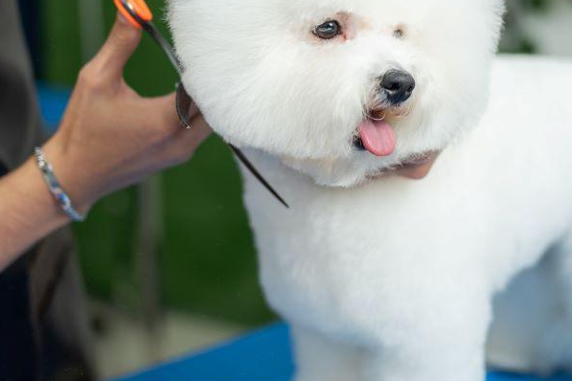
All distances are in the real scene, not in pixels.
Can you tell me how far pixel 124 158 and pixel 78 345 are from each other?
0.39m

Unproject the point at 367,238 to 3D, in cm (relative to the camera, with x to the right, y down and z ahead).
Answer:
(6, 4, 73)

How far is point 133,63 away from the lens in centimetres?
77

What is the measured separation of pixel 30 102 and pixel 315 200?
37 centimetres

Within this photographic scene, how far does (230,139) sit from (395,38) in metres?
0.13

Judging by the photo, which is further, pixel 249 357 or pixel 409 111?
pixel 249 357

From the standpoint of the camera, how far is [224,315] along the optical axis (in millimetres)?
2092

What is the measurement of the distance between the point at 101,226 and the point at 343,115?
1743mm

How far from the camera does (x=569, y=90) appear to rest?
89cm

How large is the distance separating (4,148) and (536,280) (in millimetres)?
547

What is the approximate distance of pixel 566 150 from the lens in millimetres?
868

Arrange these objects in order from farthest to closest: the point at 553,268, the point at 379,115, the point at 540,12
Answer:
the point at 540,12 > the point at 553,268 > the point at 379,115

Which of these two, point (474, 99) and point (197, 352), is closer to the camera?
point (474, 99)

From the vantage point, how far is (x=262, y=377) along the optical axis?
1065mm

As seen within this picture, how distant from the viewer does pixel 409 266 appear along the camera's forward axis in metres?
0.73

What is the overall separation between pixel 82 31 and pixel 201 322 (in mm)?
1094

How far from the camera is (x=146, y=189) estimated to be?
1.96 m

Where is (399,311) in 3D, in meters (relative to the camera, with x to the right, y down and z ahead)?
(0.08, 0.09, 0.74)

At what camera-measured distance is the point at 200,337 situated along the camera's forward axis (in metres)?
2.26

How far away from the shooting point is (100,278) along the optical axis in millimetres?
2124

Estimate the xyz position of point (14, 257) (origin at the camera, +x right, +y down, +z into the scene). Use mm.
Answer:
(-226, 55, 835)

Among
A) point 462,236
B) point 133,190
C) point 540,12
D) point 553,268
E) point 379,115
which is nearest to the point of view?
point 379,115

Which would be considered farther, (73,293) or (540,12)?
(540,12)
